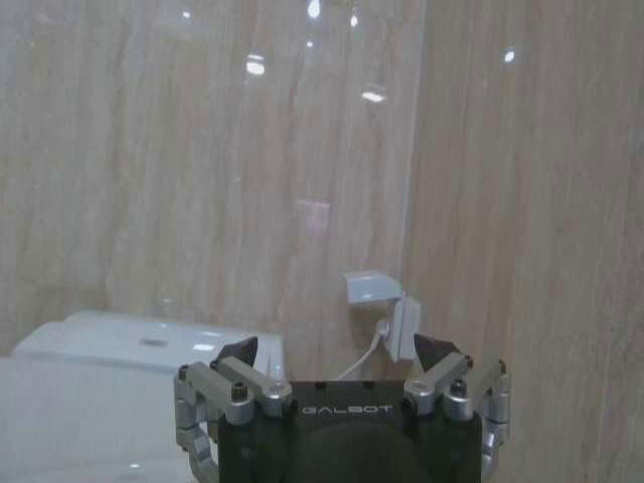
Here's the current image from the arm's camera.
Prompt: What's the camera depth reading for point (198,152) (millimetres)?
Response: 723 mm.

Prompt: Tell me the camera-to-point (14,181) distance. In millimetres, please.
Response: 692 mm.

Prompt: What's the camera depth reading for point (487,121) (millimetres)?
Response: 468 mm.

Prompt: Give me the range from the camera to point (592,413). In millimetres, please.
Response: 265 mm.

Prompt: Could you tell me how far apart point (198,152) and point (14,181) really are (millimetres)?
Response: 385 mm.

